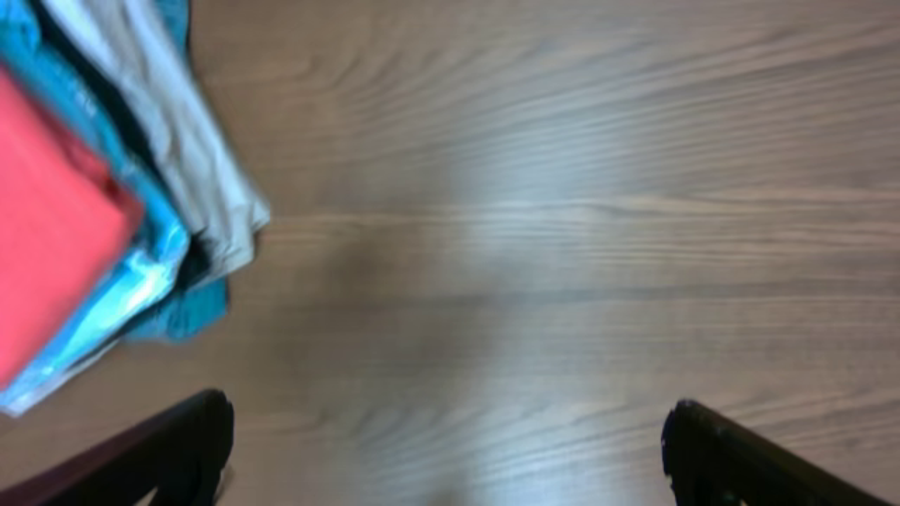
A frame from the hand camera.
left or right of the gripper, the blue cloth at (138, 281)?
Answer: Left.
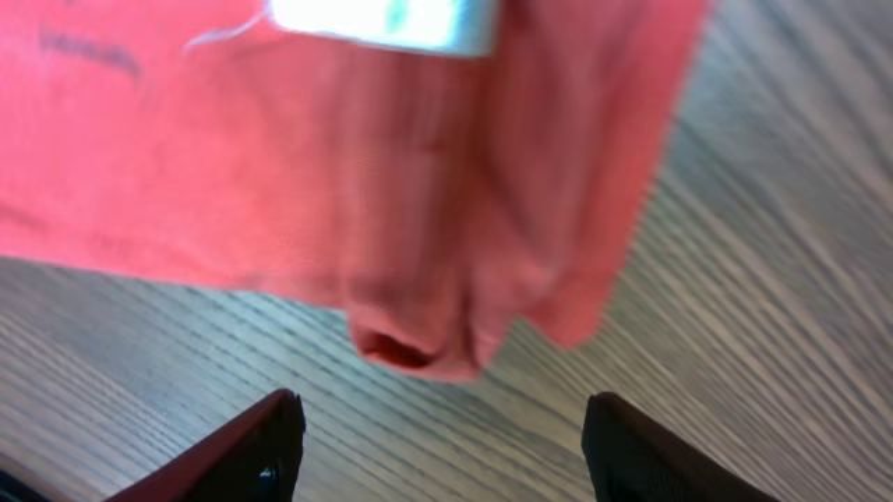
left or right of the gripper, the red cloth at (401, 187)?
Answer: Left.
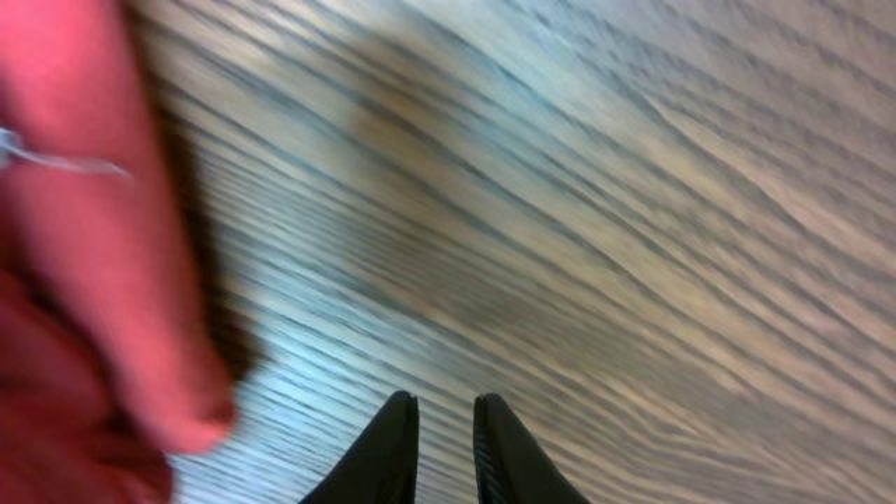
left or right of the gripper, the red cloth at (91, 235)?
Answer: Left.
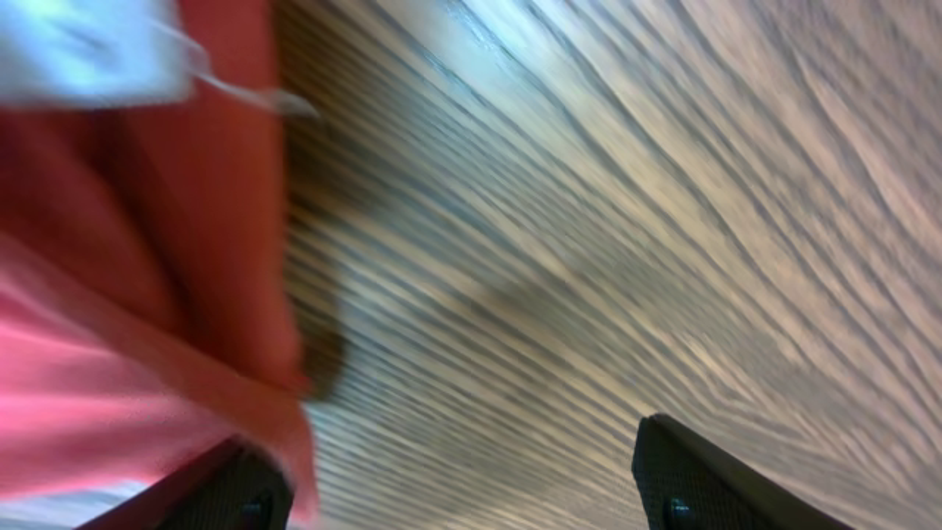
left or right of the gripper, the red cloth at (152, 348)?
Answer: Left.
